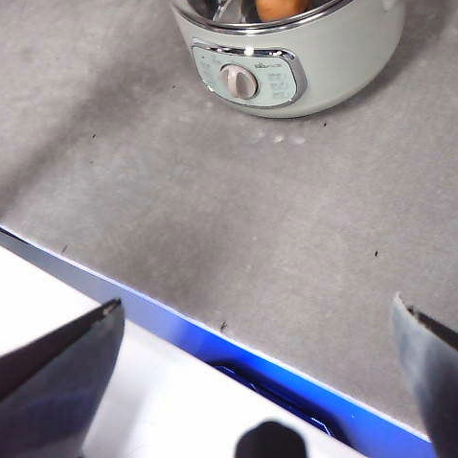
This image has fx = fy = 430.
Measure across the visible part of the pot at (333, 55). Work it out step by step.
Actual size ≈ 20.4 cm
Opposite edges: (193, 58), (390, 58)
Size in the image = 390 - 193 = 197 px
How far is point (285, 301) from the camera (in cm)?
40.7
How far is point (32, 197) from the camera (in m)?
0.535
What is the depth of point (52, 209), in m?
0.520
